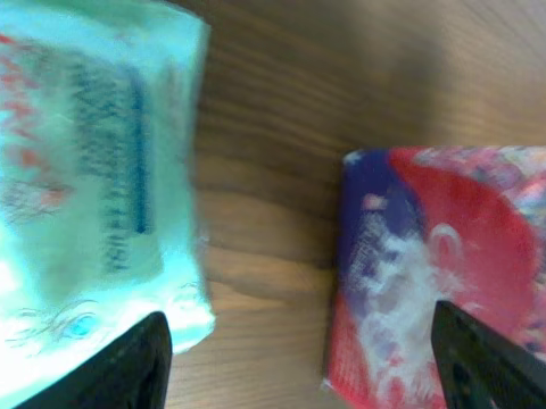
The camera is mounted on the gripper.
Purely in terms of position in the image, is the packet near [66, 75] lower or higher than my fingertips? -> Higher.
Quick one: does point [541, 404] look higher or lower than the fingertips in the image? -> Lower.
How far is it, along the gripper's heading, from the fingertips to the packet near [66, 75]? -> About 2.6 centimetres.
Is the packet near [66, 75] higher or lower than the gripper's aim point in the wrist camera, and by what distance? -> Up by 6.2 centimetres.
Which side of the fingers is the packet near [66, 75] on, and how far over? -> Left by 5.8 centimetres.
